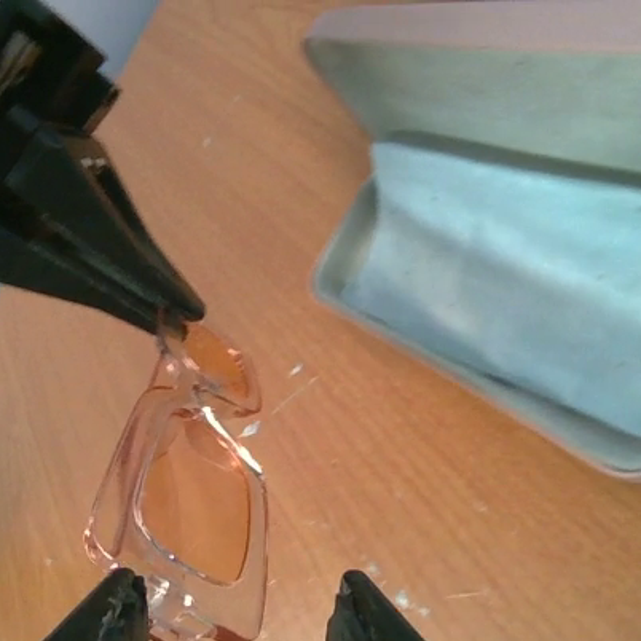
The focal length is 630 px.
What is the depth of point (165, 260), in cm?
22.4
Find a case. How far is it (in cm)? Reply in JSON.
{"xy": [539, 238], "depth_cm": 20.6}
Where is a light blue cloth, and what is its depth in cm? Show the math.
Pixel: (589, 294)
Edges: (528, 389), (563, 177)
Apparent span = √((563 - 528)² + (389 - 177)²) = 215 px
Physical span ≈ 6.8 cm
Depth = focal length × physical span / apparent span = 630 × 6.8 / 215 = 19.9 cm
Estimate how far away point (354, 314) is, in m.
0.27
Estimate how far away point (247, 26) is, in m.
0.43
